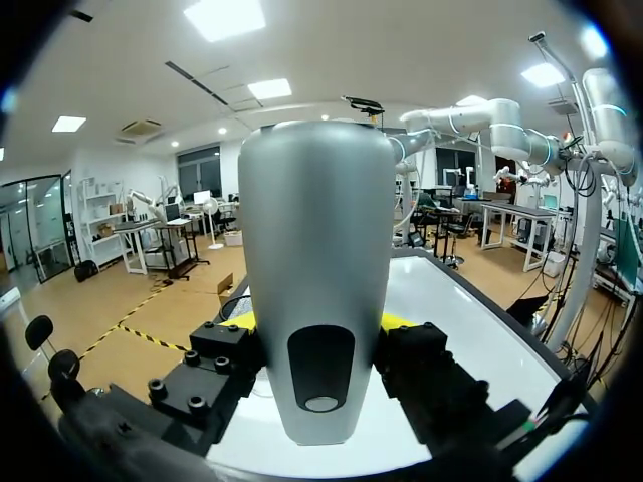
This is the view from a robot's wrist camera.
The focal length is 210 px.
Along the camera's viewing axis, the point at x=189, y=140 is 4.25 m out.
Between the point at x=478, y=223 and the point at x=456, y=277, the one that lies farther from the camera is the point at x=478, y=223.
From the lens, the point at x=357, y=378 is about 0.08 m away.
